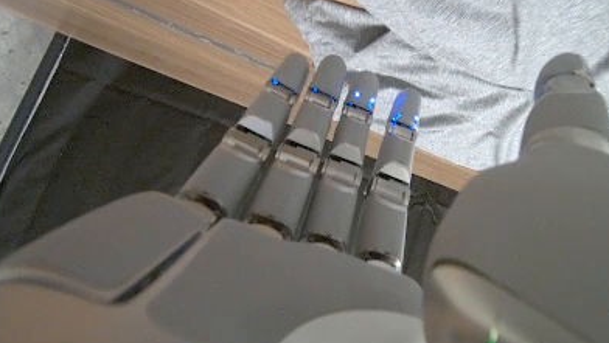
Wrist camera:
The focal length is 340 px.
pixel (401, 160) camera distance: 13.1 cm
estimated 3D distance, pixel (387, 3) to pixel (401, 160): 17.0 cm
greater camera distance (pixel (396, 132), pixel (6, 188)): Pixel (6, 188)
d(pixel (90, 33), pixel (6, 188)): 27.9 cm
pixel (48, 59) depth from viewpoint: 68.0 cm
closer to viewer pixel (11, 112) vs pixel (387, 3): Pixel (387, 3)
